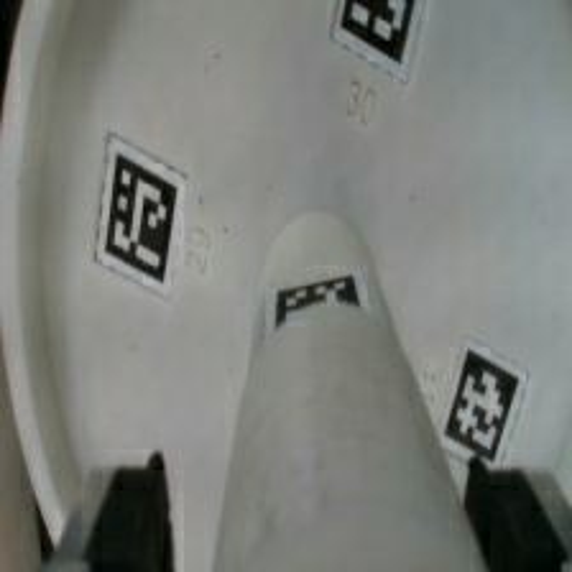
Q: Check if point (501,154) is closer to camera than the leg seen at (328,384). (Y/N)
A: N
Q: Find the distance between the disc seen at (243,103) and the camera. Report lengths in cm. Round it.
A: 13 cm from the camera.
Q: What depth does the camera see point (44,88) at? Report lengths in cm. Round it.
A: 12 cm.
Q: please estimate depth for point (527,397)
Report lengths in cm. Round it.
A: It's about 14 cm away.
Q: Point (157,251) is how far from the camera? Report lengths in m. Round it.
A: Estimated at 0.14 m.
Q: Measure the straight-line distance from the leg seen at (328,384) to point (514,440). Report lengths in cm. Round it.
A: They're about 12 cm apart.
